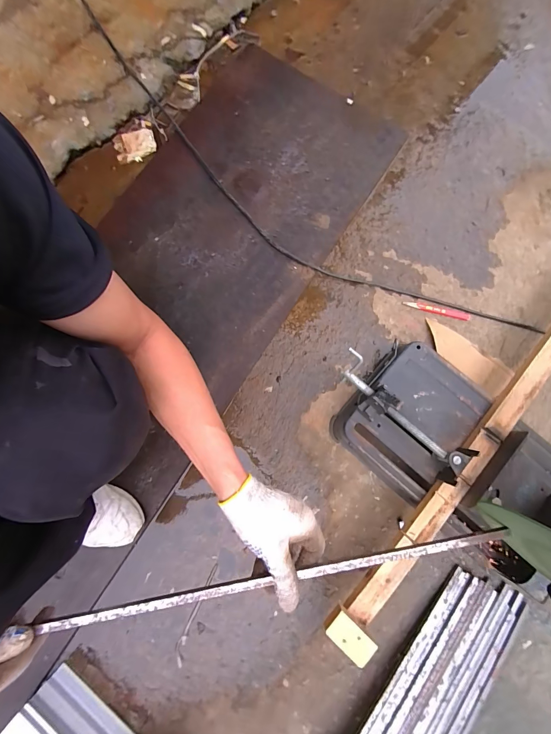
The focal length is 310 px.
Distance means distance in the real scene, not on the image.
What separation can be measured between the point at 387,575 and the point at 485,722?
14.97 inches

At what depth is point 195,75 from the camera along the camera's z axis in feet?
2.52

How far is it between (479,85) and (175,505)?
1226mm

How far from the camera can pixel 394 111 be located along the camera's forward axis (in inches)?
31.33

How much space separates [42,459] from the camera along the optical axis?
0.773ft

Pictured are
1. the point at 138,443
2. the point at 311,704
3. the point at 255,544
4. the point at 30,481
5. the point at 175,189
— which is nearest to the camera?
the point at 30,481

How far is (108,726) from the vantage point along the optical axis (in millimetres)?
565

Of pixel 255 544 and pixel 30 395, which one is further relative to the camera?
pixel 255 544

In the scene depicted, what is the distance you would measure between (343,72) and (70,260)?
92.4 centimetres

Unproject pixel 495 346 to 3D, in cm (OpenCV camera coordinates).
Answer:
(50.1, -4.7, 69.1)

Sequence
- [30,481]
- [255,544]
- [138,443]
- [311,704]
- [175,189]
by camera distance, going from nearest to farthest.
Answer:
[30,481] < [138,443] < [255,544] < [311,704] < [175,189]

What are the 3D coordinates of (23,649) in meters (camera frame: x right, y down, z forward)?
(-0.266, 0.300, 0.346)

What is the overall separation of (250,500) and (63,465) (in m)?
0.20

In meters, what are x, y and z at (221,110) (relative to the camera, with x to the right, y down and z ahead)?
(-0.130, -0.626, 0.779)

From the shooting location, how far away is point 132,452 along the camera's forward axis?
30.0 centimetres

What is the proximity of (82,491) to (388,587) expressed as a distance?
0.51 meters

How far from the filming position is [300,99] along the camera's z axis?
763 mm

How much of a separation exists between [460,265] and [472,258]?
0.110 ft

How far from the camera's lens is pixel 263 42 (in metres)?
0.82

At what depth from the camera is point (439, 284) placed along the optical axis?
711 millimetres

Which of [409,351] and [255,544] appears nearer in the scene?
[255,544]

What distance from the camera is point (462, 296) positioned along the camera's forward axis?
70.7 centimetres

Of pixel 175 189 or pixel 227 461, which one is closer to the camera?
pixel 227 461
